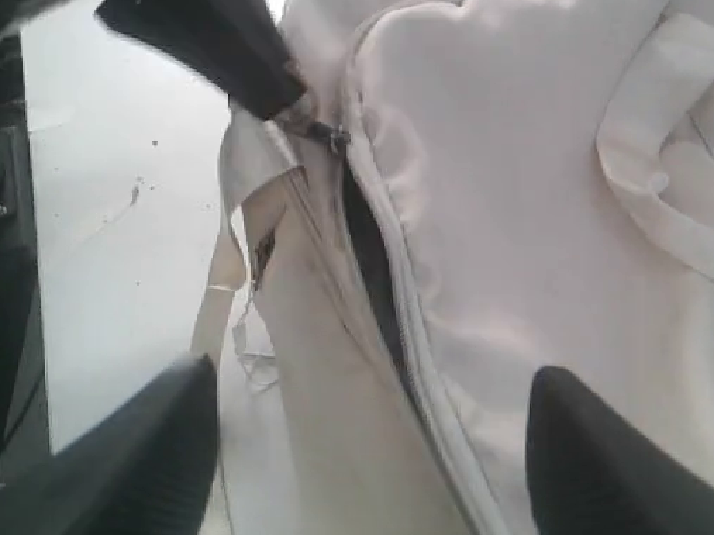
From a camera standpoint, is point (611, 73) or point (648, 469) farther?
point (611, 73)

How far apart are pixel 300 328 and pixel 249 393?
10.4 cm

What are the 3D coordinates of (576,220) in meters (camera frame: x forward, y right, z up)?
(0.341, 0.109, 0.023)

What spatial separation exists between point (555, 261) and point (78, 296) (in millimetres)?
297

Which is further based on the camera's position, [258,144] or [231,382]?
[231,382]

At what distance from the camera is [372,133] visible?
0.957 ft

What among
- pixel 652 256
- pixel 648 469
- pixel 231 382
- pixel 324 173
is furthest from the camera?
pixel 231 382

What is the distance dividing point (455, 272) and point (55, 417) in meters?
0.26

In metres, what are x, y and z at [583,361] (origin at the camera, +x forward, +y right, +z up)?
(0.313, 0.102, -0.042)

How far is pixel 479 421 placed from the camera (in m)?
0.25

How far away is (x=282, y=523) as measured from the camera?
362mm

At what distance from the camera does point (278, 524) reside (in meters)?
0.36

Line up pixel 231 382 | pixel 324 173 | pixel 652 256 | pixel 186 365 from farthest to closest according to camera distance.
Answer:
pixel 231 382 → pixel 652 256 → pixel 324 173 → pixel 186 365

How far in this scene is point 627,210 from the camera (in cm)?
34.6

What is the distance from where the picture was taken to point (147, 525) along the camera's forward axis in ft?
0.29

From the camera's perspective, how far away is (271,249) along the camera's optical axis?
0.33m

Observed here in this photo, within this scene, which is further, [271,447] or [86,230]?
[86,230]

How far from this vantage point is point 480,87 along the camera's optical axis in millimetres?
319

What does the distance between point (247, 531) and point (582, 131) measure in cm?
26.3

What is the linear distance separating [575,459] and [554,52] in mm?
279

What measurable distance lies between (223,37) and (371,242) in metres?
0.10

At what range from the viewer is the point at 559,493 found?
104 millimetres

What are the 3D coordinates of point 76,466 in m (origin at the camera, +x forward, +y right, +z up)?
(0.082, -0.032, -0.023)
